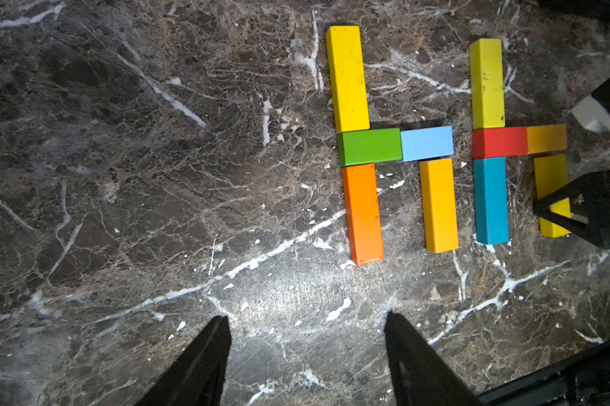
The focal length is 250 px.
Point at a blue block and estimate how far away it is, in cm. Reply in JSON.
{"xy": [489, 168], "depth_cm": 27.0}
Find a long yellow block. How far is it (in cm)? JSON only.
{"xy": [435, 170], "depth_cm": 25.3}
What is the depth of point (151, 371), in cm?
21.0
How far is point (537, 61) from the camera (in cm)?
29.9
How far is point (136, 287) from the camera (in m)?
0.206
